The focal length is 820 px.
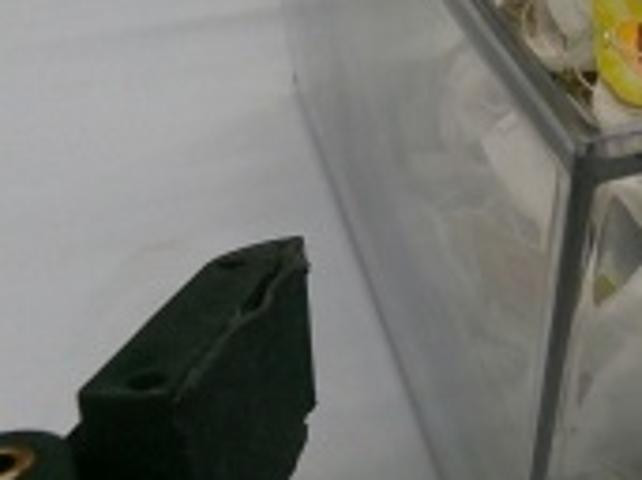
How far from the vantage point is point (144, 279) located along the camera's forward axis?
21.9cm

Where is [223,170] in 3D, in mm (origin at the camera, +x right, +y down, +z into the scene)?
(-27, -20, 247)

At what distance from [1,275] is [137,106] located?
0.243 feet

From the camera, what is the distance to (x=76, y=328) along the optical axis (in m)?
0.209

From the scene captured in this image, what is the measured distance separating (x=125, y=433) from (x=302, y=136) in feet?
0.620

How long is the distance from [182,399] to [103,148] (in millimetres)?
200

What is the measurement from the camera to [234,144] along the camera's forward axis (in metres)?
0.256

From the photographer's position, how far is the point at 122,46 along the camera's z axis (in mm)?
301

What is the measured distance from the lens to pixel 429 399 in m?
0.171

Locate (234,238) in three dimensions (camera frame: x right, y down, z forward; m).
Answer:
(-0.021, 0.000, 0.226)

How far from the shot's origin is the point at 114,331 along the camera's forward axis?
207mm

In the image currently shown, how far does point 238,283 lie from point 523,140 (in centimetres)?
3.6

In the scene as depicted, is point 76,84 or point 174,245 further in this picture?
point 76,84

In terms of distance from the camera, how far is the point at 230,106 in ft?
0.885

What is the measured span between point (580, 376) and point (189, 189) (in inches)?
6.81

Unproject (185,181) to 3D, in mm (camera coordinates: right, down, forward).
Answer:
(-37, -16, 245)

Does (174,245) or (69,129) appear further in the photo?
(69,129)

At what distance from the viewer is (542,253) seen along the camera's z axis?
7.4cm

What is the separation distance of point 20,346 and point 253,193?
70 millimetres

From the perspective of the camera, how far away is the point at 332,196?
0.764 ft
